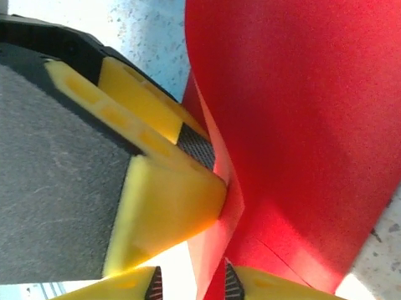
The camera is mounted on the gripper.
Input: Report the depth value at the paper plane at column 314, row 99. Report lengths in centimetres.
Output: 10.4
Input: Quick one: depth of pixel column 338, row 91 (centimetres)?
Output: 9.8
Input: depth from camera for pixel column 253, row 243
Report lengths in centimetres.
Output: 12.5
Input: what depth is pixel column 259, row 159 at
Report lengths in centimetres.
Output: 12.1
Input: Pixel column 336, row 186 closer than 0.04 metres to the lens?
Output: No
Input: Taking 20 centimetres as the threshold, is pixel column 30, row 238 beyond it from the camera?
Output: No
